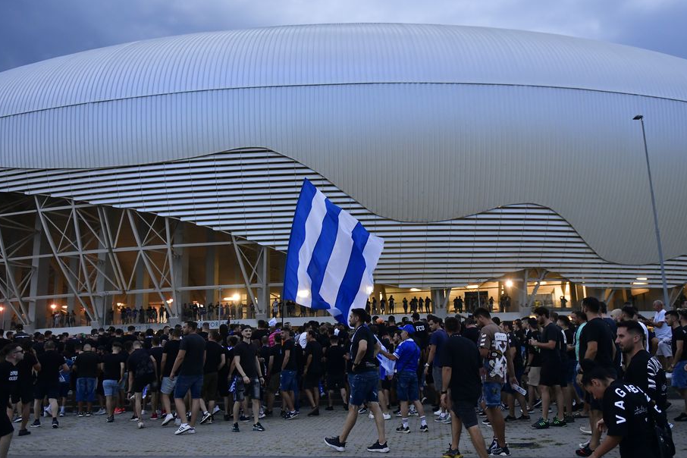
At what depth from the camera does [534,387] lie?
1197 cm

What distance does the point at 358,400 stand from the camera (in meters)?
8.23

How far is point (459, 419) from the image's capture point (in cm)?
730

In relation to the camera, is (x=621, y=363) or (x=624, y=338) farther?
(x=621, y=363)

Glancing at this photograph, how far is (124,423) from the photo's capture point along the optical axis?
487 inches

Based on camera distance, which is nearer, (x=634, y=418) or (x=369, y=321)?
(x=634, y=418)

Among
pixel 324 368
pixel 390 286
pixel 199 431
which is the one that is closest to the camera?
pixel 199 431

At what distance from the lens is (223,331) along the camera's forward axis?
12703 mm

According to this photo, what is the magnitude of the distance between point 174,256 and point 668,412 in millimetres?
23564

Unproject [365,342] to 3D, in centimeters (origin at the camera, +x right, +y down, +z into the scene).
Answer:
(28, 145, 835)

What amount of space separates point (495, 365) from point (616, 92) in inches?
957

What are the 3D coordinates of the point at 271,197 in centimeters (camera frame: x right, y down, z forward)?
(-308, -133, 2799)

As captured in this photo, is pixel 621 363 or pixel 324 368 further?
pixel 324 368

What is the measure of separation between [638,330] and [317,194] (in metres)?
5.89

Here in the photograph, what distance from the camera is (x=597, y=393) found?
487 cm

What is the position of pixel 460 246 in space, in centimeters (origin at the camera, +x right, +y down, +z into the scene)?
(506, 78, 2837)

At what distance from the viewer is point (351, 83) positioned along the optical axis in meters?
28.2

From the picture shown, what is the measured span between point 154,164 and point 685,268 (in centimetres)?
2517

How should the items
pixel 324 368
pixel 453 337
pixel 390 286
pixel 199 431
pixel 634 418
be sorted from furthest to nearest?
pixel 390 286 → pixel 324 368 → pixel 199 431 → pixel 453 337 → pixel 634 418

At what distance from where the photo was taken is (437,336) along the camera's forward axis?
996 centimetres

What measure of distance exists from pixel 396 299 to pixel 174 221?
1222 cm

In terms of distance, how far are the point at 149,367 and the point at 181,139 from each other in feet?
57.9

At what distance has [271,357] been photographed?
12702 millimetres
